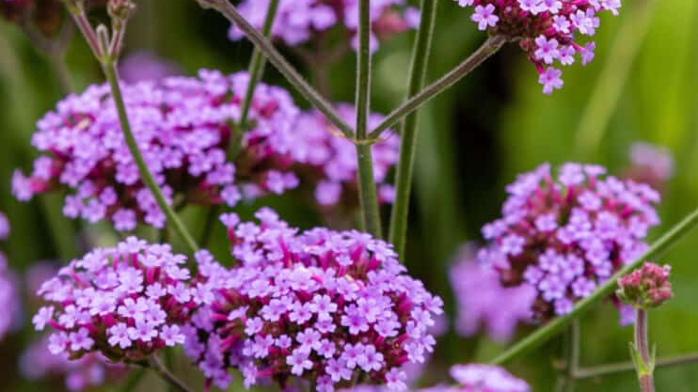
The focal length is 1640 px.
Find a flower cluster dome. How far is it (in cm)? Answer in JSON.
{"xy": [166, 148], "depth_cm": 30.3}
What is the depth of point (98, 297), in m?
0.26
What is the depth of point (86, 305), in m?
0.26
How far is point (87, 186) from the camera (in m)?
0.31
